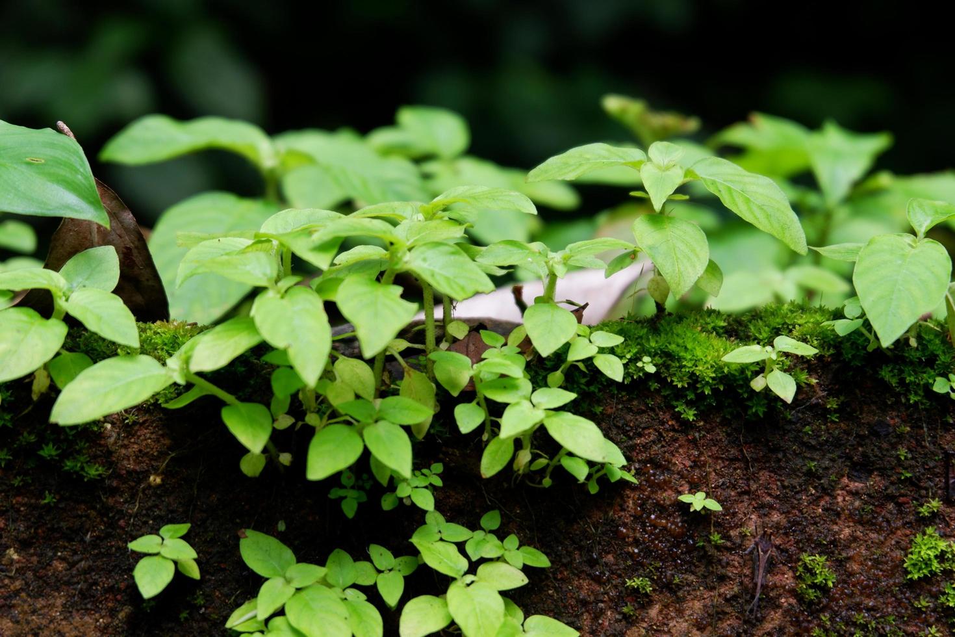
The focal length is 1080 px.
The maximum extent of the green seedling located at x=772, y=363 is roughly 0.018 m.
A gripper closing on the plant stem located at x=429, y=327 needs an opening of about 0.002 m.
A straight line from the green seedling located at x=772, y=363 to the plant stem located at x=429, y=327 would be 0.065 m long.
